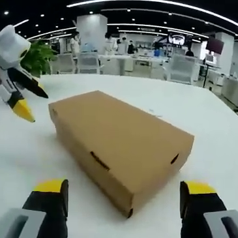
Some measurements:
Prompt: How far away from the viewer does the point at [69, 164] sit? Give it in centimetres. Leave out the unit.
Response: 26.6

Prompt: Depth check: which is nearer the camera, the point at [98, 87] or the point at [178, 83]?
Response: point at [98, 87]

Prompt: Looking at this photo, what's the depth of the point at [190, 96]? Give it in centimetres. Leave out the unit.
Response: 70.6

